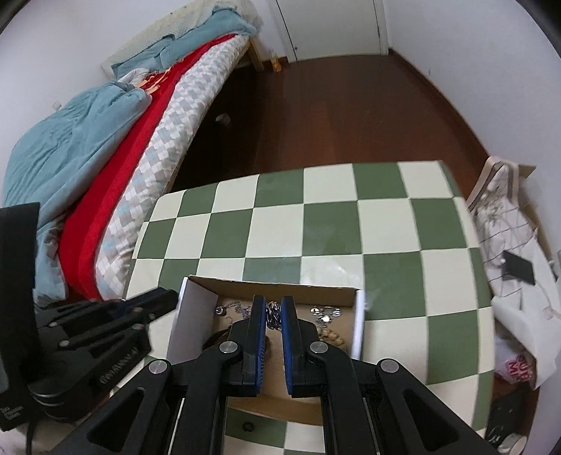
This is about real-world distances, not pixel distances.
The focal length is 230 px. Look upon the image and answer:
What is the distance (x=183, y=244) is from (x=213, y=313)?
0.447ft

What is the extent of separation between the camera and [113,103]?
0.563 metres

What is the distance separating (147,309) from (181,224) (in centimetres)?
24.6

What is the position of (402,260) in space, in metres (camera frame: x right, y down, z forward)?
(0.148, 0.038, 0.247)

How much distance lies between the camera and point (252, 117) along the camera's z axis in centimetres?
131.3

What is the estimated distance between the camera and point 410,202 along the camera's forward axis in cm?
28.1

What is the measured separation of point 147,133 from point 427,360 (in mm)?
801

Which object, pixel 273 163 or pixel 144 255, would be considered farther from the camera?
pixel 273 163

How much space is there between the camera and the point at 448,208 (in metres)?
0.260

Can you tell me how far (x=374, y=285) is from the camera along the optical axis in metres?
0.243

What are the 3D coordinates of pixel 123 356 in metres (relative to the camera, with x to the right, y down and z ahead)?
(-0.086, 0.069, 0.088)

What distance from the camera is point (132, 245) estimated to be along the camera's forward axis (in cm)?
41.7

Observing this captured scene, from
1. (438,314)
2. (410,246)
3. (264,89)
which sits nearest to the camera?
(438,314)

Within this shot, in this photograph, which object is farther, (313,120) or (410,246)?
(313,120)

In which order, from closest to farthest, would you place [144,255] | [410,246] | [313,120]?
[410,246], [144,255], [313,120]

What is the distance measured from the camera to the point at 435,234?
0.817 feet

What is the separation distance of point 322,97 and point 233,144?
63.5cm

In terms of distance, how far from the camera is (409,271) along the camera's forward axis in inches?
9.38

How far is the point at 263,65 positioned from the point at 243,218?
80.74 inches

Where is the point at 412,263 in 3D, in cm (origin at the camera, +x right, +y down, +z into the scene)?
(15.9, 4.1, 24.1)

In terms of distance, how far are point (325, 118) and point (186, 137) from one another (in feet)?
2.634

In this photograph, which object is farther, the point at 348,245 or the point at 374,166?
the point at 374,166

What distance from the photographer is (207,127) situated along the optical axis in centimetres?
140.3
